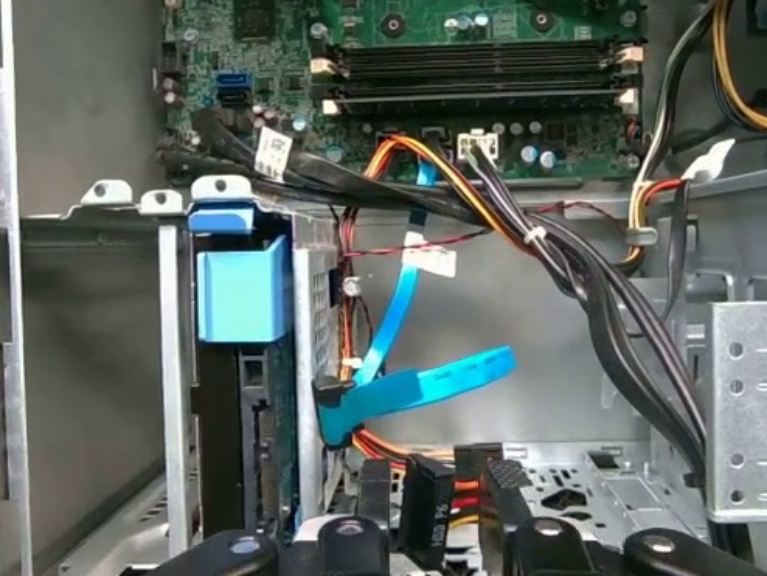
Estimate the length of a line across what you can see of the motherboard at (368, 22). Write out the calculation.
Real span ≈ 24.2 cm
Endpoints: (165, 17), (640, 29)
Span in pixels = √((640 − 165)² + (29 − 17)²) = 475 px
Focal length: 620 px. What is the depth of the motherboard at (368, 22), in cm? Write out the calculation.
Distance = focal length × real span ÷ span in pixels = 620 × 24.2 ÷ 475 = 31.6 cm
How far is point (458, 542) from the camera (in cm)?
24.3
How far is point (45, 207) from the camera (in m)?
0.219
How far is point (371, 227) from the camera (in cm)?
31.2
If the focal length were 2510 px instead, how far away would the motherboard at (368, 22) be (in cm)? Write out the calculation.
Distance = focal length × real span ÷ span in pixels = 2510 × 24.2 ÷ 475 = 127.9 cm
